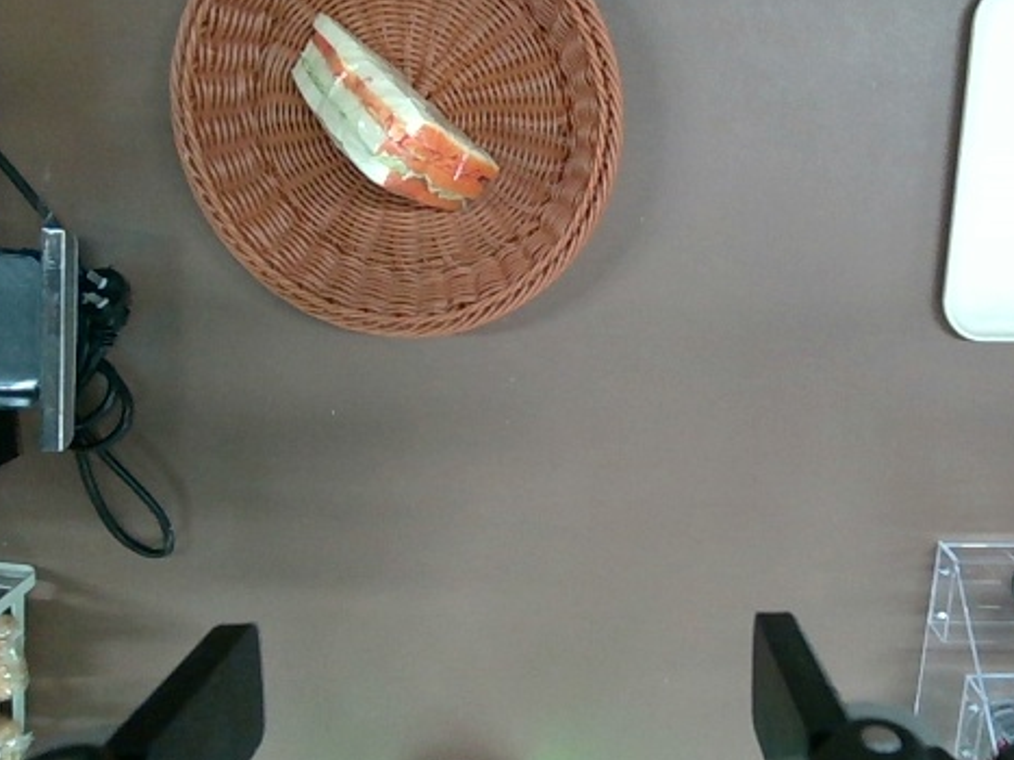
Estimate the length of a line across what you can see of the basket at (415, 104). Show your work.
Actual size ≈ 29.2 cm
Edge pixels: (172, 104), (619, 104)
Size in the image = 619 - 172 = 447 px
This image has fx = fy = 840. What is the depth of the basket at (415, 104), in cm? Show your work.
Depth = focal length × actual size / size in the image = 840 × 29.2 / 447 = 54.9 cm
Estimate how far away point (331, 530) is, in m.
0.67
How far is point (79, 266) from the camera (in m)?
0.61
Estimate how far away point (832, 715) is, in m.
0.11
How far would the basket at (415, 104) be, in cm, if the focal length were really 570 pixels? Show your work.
Depth = focal length × actual size / size in the image = 570 × 29.2 / 447 = 37.2 cm
